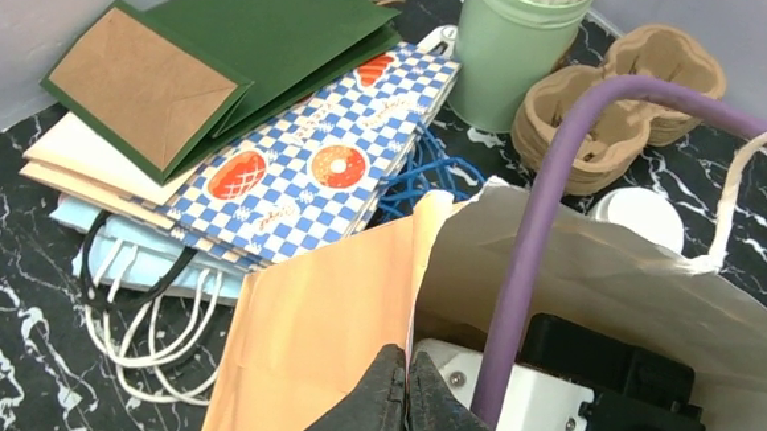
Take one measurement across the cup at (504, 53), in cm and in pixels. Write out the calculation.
True size ~ 9.5 cm
Endpoints: (456, 44), (556, 64)
Size in pixels = sqrt((556 - 456)**2 + (64 - 44)**2) = 102 px
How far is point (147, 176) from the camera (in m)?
0.44
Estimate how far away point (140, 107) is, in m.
0.46
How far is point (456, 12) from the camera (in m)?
0.66
